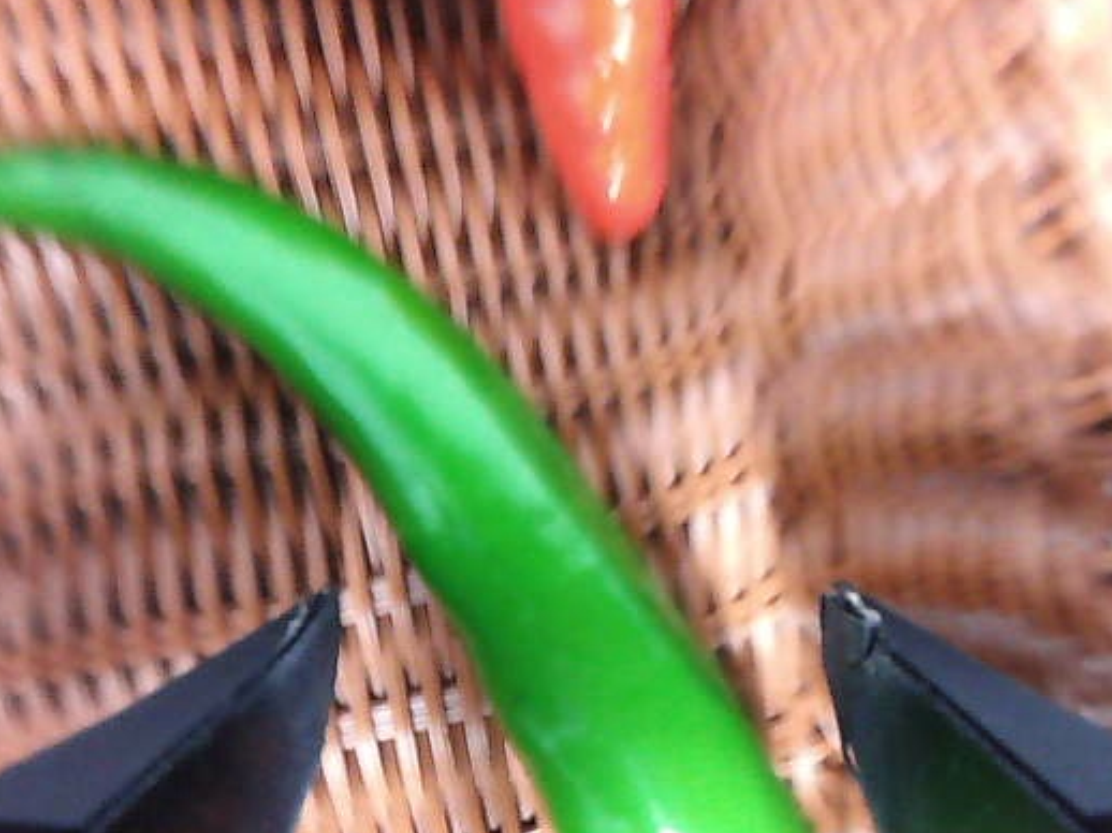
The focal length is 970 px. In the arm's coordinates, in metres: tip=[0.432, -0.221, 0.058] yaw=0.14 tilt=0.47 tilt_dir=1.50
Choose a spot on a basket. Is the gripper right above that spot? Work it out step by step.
Basket: pixel (913, 335)
Spot straight below the gripper: (592, 656)
Gap right in the picture ≈ 0.043 m
Gap up in the picture ≈ 0.041 m
Picture right, in the arm's axes = (cos(yaw), sin(yaw)) = (cos(0.14), sin(0.14)) = (0.990, 0.140)
Picture up, in the arm's axes = (-sin(yaw), cos(yaw)) = (-0.140, 0.990)
Move = gap right * picture right + gap up * picture up = 0.043 * (0.990, 0.140) + 0.041 * (-0.140, 0.990) = (0.037, 0.047) m
New position = tip + move = (0.432, -0.221) + (0.037, 0.047) = (0.469, -0.174) m
Length of the move = sqrt(0.037^2 + 0.047^2) = 0.060 m
Lined up (within 0.02 m)? 0.060 >= 0.02, so no
